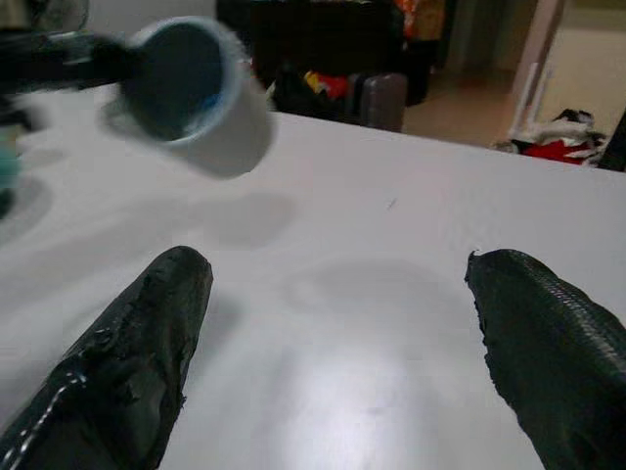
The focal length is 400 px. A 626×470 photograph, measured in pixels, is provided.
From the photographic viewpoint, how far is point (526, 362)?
0.249ft

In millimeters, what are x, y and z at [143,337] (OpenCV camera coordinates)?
(-28, 17, 67)

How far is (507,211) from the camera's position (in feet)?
1.422

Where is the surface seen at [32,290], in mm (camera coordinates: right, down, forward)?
(-215, 45, 308)

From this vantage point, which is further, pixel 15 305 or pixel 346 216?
pixel 346 216

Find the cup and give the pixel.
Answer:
[196,93]

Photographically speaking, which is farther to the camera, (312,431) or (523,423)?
(312,431)

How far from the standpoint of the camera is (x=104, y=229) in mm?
383

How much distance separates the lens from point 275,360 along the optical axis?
265 mm

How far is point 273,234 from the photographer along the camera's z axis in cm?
39.0

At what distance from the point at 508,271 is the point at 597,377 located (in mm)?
26

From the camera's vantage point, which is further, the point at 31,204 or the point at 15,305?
the point at 31,204

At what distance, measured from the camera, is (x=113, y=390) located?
0.061 m

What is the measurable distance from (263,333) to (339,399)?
7.3 cm

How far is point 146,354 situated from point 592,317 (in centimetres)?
7.4

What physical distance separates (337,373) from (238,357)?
0.219ft

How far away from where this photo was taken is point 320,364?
0.861ft

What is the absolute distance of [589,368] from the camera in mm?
62
